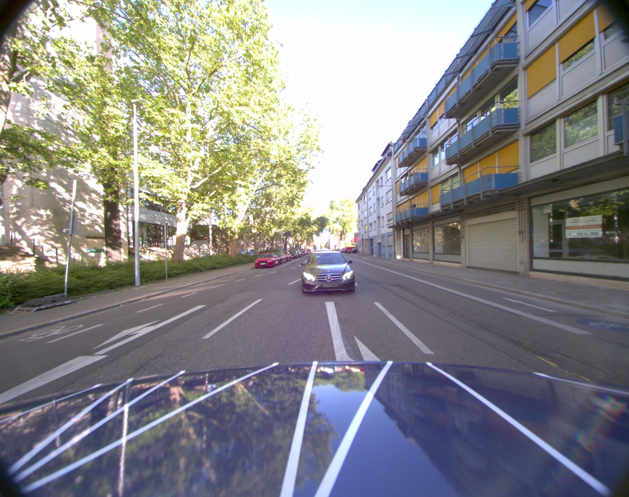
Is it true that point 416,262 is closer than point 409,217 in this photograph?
No

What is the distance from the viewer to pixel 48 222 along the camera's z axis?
539 inches

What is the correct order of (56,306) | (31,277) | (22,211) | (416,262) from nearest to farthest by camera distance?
1. (56,306)
2. (31,277)
3. (22,211)
4. (416,262)

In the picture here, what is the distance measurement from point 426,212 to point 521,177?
26.5 feet

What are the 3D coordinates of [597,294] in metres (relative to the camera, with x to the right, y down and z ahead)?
(8.31, 1.30, 6.51)

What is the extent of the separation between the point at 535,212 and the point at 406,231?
13.5m

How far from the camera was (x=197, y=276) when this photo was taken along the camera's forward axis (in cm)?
1523

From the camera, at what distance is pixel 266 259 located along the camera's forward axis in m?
21.0

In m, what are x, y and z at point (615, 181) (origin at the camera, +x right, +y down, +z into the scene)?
(8.69, -2.00, 6.40)

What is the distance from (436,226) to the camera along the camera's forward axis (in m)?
16.8

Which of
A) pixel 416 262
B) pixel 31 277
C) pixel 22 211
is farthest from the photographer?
pixel 416 262

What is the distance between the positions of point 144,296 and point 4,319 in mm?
3397

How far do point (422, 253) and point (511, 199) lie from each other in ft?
31.1

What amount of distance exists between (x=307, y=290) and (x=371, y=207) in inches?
1342

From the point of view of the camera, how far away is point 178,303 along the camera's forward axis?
778 cm

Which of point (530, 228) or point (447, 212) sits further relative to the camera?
point (447, 212)

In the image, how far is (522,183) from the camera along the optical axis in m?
9.35

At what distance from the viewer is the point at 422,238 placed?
2117 centimetres

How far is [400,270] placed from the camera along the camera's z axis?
53.2 ft

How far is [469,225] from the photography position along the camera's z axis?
13.0 metres

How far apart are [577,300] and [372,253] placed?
112ft

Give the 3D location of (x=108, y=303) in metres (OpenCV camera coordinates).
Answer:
(-7.38, 1.87, 7.85)
